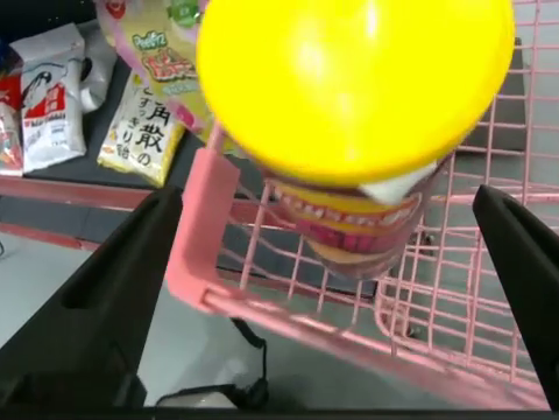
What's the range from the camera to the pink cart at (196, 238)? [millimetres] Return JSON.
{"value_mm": 195}
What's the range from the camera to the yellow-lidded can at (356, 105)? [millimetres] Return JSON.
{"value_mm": 75}
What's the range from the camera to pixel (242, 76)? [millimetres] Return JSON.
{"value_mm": 82}
